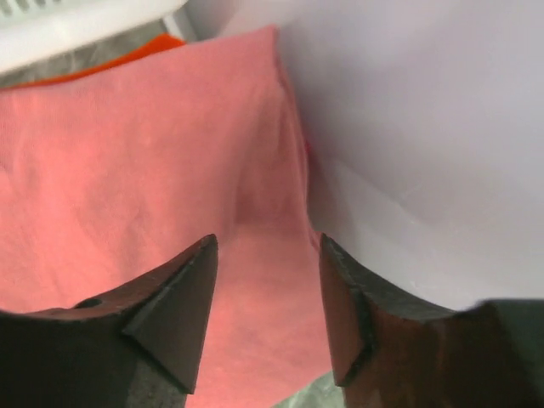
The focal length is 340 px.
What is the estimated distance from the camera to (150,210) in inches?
6.75

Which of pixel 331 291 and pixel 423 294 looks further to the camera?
pixel 423 294

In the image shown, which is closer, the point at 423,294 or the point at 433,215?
the point at 433,215

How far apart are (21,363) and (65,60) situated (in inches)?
7.34

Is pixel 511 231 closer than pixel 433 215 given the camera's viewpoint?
Yes

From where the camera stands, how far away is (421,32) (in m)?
0.11

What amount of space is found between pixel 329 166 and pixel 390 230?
5.6cm

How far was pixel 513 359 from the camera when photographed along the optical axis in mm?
30

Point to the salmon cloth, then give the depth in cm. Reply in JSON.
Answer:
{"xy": [144, 162], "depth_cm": 16.8}

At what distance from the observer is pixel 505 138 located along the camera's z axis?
0.357 feet

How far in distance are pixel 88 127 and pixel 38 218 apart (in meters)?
0.05

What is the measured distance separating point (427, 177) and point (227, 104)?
103 mm

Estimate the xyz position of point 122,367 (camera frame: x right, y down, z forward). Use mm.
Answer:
(-29, 31, 62)

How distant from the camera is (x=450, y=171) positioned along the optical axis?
13.6 centimetres

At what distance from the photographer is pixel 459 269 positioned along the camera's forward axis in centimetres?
16.5

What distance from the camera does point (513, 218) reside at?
0.12m

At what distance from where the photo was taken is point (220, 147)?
0.569 ft

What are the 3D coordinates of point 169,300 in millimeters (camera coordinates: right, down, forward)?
(-28, 25, 85)
